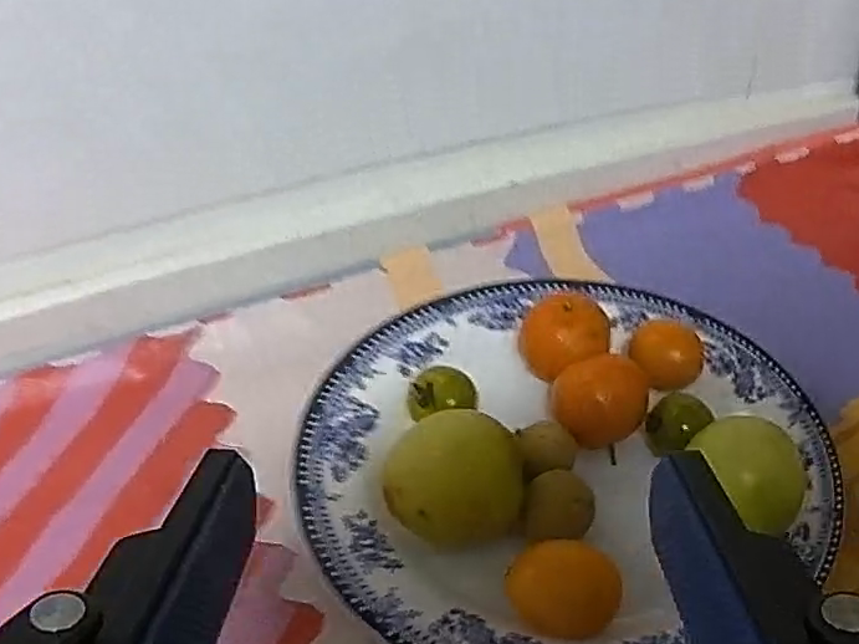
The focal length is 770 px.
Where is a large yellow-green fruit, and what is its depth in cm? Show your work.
Location: (450, 480)
Endpoints: (382, 478), (522, 478)
Size in pixels = 522 - 382 = 140 px
True size ~ 4.7 cm
Distance = focal length * true size / size in pixels = 770 * 4.7 / 140 = 25.9 cm
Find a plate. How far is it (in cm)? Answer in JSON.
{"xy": [430, 604], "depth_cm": 23.6}
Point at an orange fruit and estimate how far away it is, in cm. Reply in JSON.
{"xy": [561, 587], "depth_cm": 22.5}
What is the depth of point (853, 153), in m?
0.497
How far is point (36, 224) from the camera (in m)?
0.310
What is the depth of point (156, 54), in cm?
29.8
